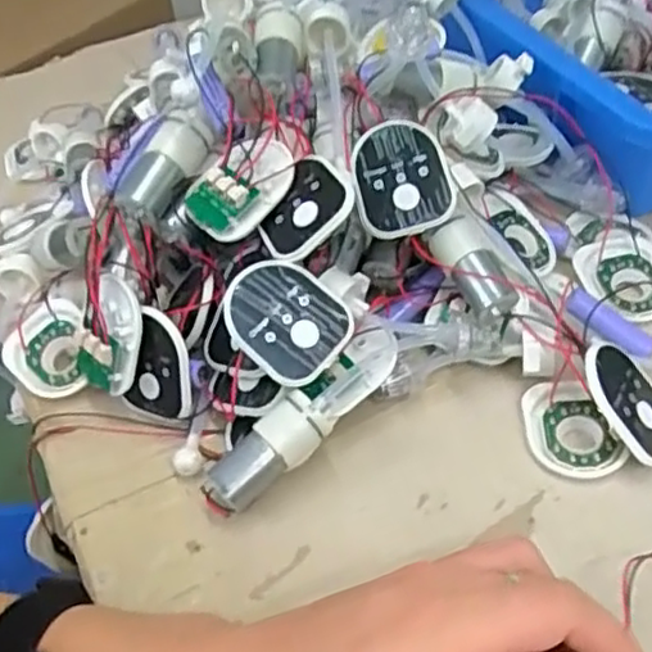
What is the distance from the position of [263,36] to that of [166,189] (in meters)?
0.112

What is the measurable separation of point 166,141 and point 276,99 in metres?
0.063

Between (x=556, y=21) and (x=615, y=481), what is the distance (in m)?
0.391

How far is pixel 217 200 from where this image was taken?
408 mm

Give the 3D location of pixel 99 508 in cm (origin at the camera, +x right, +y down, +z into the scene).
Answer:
(-10.7, 8.6, 38.4)

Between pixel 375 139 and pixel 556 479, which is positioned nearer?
pixel 556 479

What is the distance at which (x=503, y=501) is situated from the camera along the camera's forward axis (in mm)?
366

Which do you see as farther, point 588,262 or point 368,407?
point 588,262

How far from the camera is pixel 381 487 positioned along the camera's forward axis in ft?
1.234

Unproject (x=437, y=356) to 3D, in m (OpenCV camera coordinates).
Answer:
(0.059, 0.016, 0.427)

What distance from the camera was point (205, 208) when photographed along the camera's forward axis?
1.358ft

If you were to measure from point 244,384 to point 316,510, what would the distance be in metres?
0.071

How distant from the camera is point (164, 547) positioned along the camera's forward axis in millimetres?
364

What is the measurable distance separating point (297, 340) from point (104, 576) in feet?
0.443

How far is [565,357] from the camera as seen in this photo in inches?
15.68

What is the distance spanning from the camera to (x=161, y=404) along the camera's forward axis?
16.36 inches

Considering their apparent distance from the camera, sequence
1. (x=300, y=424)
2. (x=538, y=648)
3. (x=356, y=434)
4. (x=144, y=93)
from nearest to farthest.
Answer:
1. (x=538, y=648)
2. (x=300, y=424)
3. (x=356, y=434)
4. (x=144, y=93)

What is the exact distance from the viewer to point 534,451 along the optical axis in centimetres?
38.0

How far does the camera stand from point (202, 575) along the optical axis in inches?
13.99

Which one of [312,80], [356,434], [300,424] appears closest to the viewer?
[300,424]

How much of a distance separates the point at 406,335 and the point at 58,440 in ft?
0.614

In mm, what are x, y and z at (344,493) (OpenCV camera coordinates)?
(9, 78, 377)

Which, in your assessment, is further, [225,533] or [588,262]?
[588,262]
